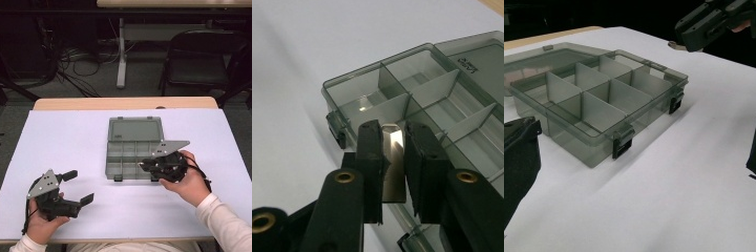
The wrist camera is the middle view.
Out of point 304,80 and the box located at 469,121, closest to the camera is the box located at 469,121.
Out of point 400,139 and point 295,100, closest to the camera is point 400,139.
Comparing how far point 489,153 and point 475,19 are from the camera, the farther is point 475,19.
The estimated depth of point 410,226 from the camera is 15.9 centimeters.
